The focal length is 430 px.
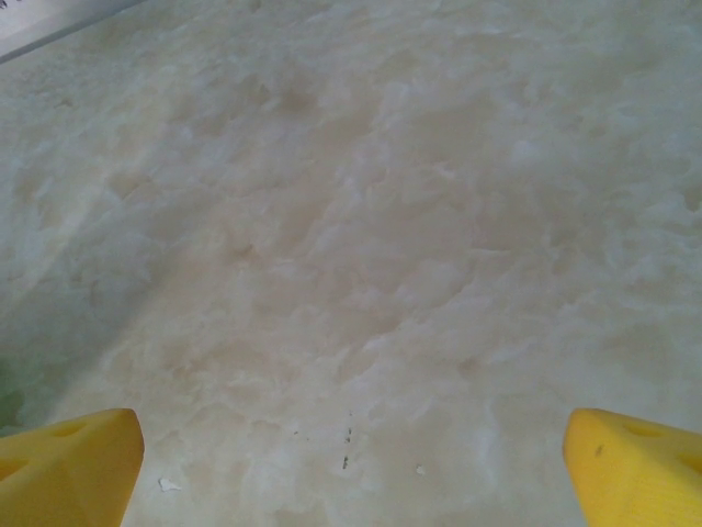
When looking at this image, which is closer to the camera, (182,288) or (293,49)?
(182,288)

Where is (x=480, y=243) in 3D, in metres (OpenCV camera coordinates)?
(0.076, -0.015, 0.254)

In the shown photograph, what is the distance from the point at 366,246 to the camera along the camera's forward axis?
276mm

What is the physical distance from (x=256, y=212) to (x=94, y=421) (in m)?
0.242

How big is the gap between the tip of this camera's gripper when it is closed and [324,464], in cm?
15.9

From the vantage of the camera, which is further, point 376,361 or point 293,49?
point 293,49

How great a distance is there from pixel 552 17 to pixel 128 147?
1.175ft

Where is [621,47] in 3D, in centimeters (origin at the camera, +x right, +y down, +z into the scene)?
(17.3, -14.1, 27.2)

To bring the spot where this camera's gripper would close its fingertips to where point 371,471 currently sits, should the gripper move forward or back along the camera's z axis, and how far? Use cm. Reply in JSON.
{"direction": "forward", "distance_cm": 13.3}

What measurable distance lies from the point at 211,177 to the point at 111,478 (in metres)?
0.288

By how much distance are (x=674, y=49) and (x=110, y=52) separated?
0.503m

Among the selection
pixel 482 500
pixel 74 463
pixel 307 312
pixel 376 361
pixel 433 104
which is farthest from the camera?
pixel 433 104

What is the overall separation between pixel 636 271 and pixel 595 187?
54 millimetres

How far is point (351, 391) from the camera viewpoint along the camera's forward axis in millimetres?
245

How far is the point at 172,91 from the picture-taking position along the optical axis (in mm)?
396

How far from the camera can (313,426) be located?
244mm

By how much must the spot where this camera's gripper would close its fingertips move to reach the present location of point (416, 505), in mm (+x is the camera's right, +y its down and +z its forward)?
(32, 83, 121)

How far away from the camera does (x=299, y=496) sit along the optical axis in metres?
0.232

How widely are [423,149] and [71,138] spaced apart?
351 mm

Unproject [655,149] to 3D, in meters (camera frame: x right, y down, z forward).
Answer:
(0.173, -0.067, 0.242)

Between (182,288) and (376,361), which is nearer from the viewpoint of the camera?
(376,361)

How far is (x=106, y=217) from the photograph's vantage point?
0.361 metres

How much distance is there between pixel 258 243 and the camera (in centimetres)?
30.3

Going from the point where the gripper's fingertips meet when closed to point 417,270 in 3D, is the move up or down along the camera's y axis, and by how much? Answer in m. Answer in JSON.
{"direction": "up", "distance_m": 0.034}

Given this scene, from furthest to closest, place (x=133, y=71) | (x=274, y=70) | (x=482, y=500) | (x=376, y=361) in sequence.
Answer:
(x=133, y=71)
(x=274, y=70)
(x=376, y=361)
(x=482, y=500)

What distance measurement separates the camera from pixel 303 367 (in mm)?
259

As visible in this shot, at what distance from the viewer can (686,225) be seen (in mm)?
223
